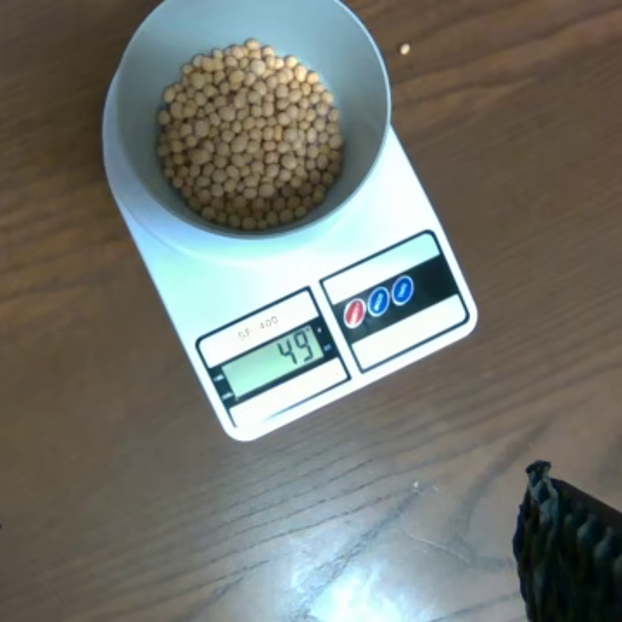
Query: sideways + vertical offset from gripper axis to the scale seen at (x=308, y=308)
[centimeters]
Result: right 2.6 cm / down 5.8 cm
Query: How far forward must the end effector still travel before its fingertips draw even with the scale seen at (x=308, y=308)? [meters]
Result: approximately 0.198 m
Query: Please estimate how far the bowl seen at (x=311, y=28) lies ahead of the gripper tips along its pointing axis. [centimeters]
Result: approximately 22.4 cm
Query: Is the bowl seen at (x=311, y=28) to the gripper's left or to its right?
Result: right
